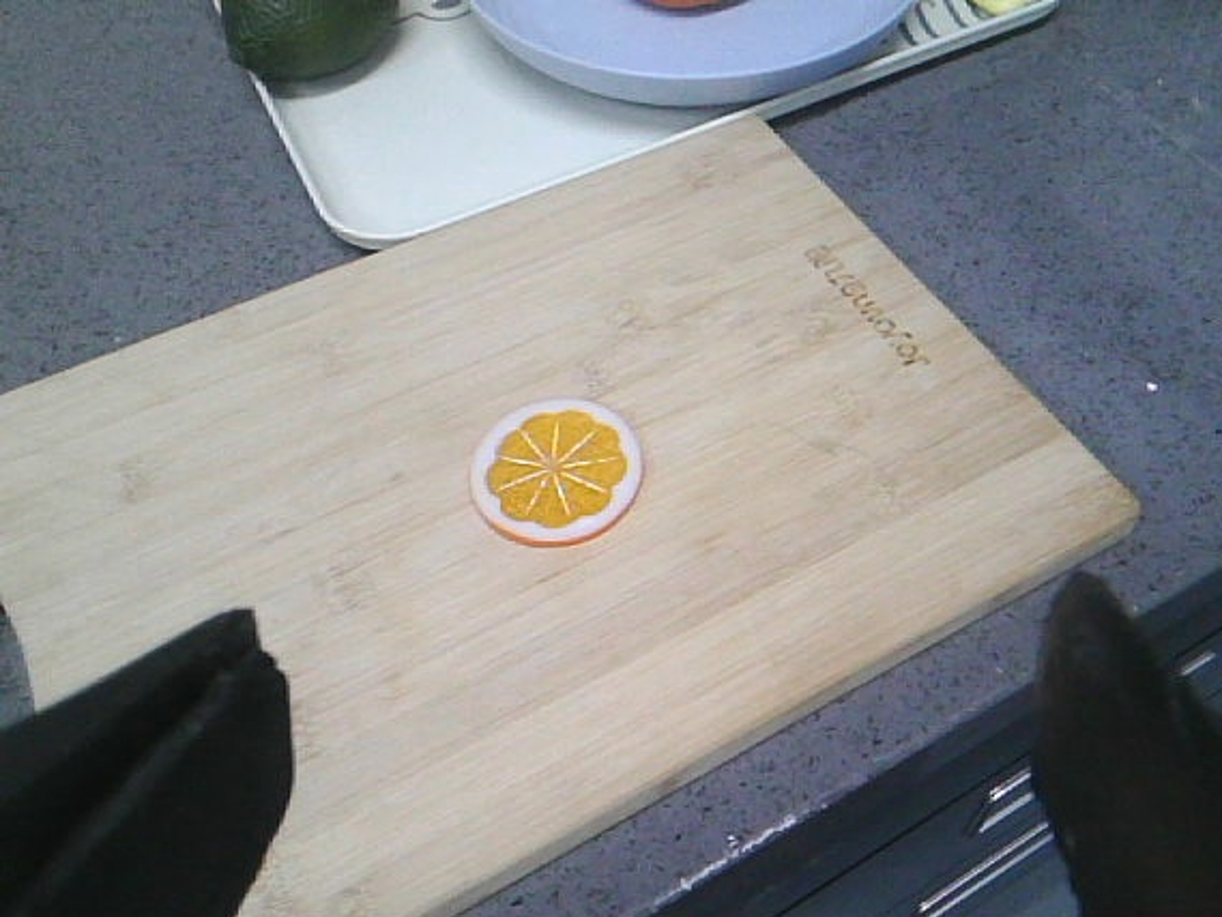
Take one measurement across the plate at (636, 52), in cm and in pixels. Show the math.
Real size ≈ 16.2 cm
Edge pixels: (512, 53), (873, 53)
Size in pixels = 873 - 512 = 361 px
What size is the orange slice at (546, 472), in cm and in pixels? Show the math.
Real size ≈ 5.6 cm
Edge pixels: (471, 472), (641, 472)
Size in pixels = 641 - 471 = 170 px
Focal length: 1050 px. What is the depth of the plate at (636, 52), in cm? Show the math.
Distance from the camera = focal length × real size / size in pixels = 1050 × 16.2 / 361 = 47.1 cm
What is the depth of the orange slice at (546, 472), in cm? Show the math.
Distance from the camera = focal length × real size / size in pixels = 1050 × 5.6 / 170 = 34.6 cm
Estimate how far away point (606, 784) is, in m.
0.292
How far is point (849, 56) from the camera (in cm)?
46.8
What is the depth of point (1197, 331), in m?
0.389
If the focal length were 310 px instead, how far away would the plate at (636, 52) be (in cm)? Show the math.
Distance from the camera = focal length × real size / size in pixels = 310 × 16.2 / 361 = 13.9 cm
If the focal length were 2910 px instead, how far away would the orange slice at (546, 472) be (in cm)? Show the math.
Distance from the camera = focal length × real size / size in pixels = 2910 × 5.6 / 170 = 95.9 cm
